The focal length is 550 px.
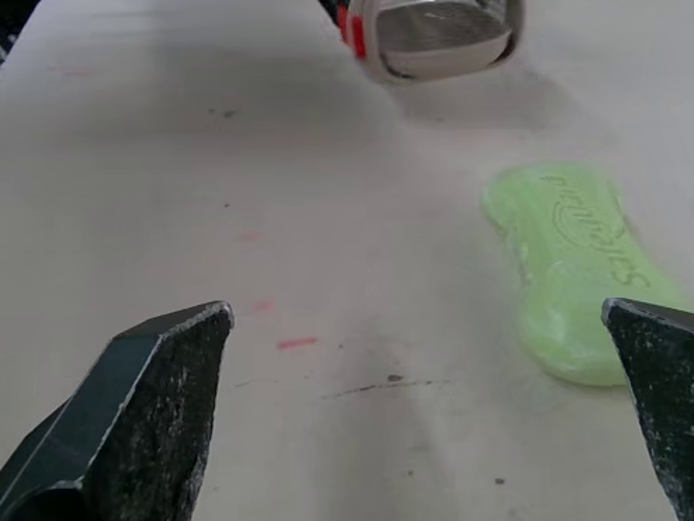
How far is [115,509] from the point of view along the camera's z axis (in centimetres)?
5.9

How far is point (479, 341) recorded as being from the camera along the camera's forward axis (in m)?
0.168

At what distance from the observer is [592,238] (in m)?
0.167

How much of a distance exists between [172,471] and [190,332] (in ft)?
0.067

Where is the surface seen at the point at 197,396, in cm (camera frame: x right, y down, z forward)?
(-2.3, 2.1, 8.4)

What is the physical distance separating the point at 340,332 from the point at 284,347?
18 mm

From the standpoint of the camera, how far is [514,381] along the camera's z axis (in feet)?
0.513

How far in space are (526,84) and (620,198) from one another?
0.119 metres

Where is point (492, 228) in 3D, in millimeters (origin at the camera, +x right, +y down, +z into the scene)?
(57, -13, 214)

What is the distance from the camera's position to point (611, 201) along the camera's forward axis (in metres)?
0.183

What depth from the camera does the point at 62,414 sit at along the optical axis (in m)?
0.062

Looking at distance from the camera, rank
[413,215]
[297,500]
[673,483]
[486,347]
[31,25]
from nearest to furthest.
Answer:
[673,483], [297,500], [486,347], [413,215], [31,25]

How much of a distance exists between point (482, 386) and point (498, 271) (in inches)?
2.07

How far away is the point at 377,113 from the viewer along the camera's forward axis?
289 mm

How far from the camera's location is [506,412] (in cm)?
14.8

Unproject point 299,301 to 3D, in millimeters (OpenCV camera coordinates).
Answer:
(-15, 13, 182)

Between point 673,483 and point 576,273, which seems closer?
point 673,483

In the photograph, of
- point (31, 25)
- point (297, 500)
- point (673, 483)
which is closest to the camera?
point (673, 483)

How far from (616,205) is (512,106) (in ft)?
0.416

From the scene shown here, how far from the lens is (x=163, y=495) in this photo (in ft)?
0.231

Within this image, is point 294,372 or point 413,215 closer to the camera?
point 294,372

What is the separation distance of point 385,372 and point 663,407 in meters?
0.088

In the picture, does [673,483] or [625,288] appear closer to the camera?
[673,483]
